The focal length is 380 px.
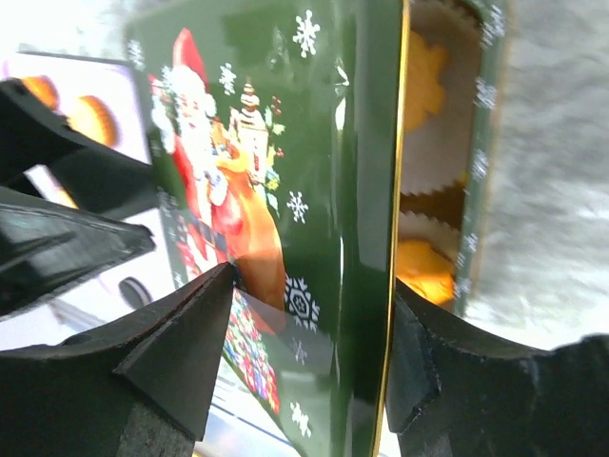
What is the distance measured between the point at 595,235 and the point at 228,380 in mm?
427

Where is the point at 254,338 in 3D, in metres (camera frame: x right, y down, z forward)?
(-0.023, 0.044, 0.147)

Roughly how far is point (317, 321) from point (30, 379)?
0.241ft

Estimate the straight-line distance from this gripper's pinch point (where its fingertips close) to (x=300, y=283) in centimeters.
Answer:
3.8

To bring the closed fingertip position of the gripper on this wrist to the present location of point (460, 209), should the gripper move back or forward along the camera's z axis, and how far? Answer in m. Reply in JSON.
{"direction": "forward", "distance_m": 0.041}

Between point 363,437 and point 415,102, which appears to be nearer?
point 363,437

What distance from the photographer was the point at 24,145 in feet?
0.74

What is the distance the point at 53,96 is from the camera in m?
0.34

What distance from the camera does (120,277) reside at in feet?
1.56

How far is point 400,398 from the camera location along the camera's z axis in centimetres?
9.4

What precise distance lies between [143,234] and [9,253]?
0.06m

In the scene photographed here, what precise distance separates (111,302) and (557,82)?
587 millimetres

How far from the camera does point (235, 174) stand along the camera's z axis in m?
0.12

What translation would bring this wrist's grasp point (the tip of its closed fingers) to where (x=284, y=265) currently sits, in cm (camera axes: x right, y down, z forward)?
(-0.3, -0.7, -3.4)

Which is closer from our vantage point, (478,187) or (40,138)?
(478,187)

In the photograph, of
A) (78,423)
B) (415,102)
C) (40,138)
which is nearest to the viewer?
(78,423)

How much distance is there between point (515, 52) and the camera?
15.1 cm

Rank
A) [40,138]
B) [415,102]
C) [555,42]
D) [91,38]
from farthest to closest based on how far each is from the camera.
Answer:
1. [91,38]
2. [40,138]
3. [415,102]
4. [555,42]

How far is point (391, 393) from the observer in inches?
4.08

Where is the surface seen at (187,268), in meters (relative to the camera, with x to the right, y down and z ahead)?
(-0.065, 0.022, 0.197)

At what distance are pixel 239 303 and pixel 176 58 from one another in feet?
0.32

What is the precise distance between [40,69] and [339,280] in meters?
0.37

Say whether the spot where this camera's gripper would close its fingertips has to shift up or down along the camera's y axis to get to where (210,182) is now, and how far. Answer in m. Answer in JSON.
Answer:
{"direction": "up", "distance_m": 0.035}

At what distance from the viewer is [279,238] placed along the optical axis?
0.372 ft

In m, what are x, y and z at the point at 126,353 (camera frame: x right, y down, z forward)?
(-0.034, 0.023, 0.069)

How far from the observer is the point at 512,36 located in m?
0.15

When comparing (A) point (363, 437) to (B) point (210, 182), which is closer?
(A) point (363, 437)
